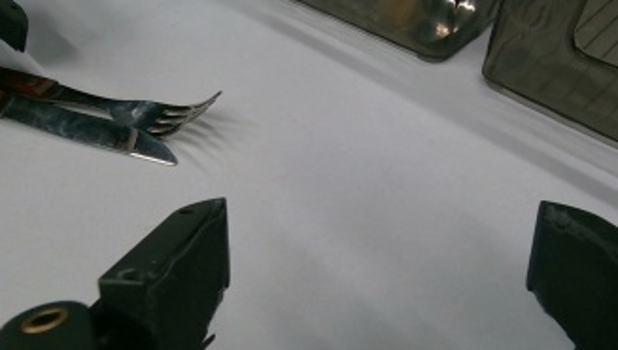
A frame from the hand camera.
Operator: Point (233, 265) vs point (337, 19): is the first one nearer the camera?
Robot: yes
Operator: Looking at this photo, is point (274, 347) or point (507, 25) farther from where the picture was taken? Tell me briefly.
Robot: Between point (274, 347) and point (507, 25), the greater distance from the camera belongs to point (507, 25).
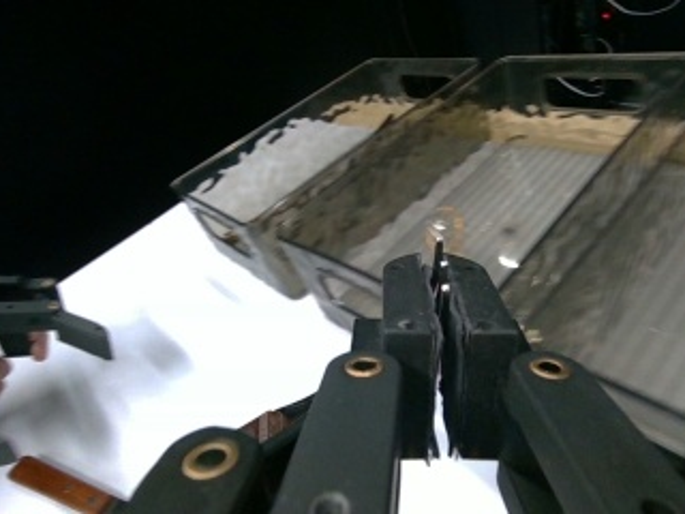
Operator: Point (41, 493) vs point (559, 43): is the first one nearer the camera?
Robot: yes
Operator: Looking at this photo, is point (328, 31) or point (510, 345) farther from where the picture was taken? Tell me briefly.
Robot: Between point (328, 31) and point (510, 345), the greater distance from the camera belongs to point (328, 31).
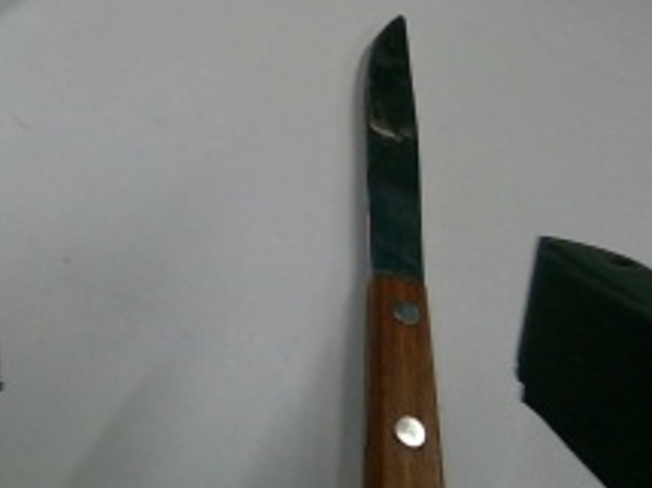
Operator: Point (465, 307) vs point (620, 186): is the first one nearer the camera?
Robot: yes
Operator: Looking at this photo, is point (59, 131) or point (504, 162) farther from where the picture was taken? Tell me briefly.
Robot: Between point (59, 131) and point (504, 162), the greater distance from the camera belongs to point (504, 162).
